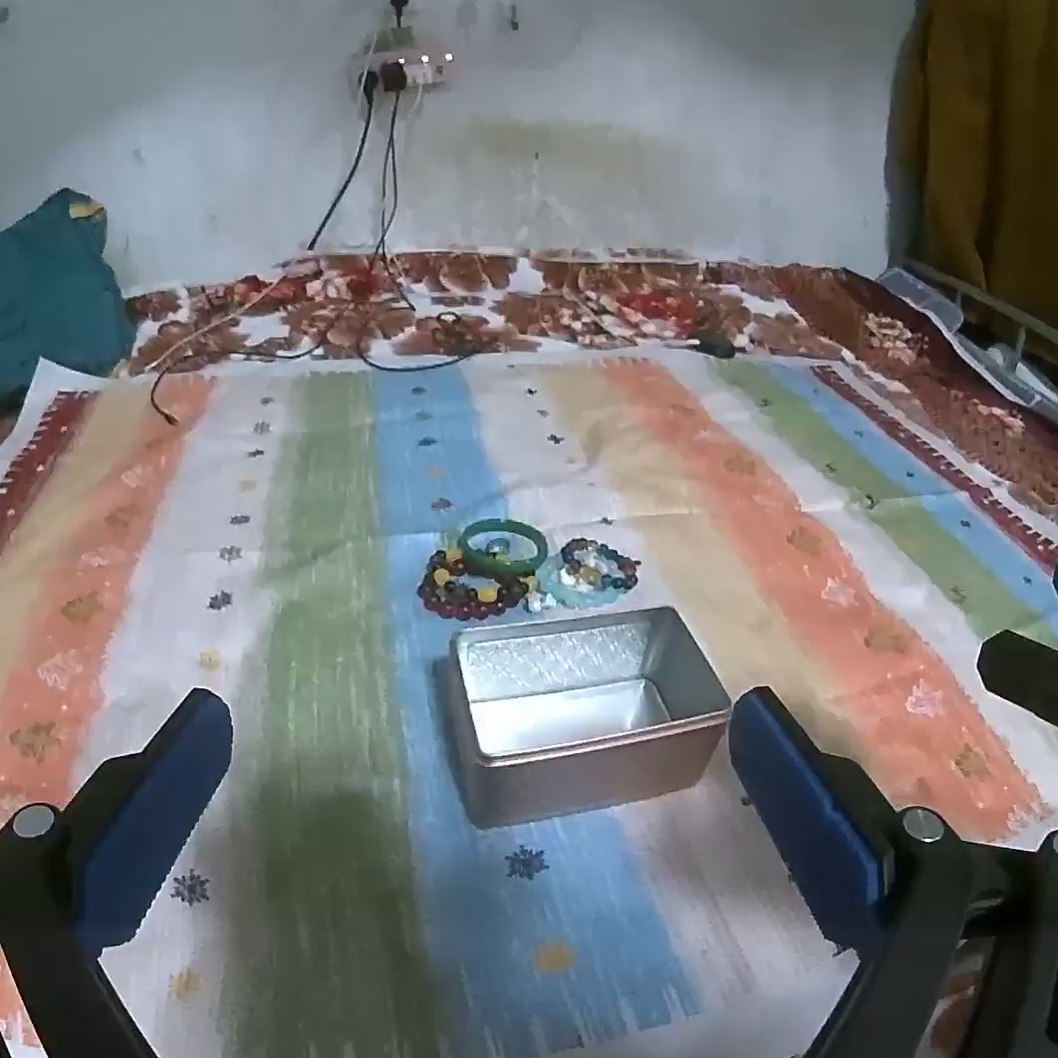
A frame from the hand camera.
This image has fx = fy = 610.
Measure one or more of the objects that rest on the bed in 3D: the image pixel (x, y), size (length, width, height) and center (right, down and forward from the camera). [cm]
1. silver metal box: [544, 719], [15.8, 10.5, 6.5], [3.4, 10.5, 33.8] cm

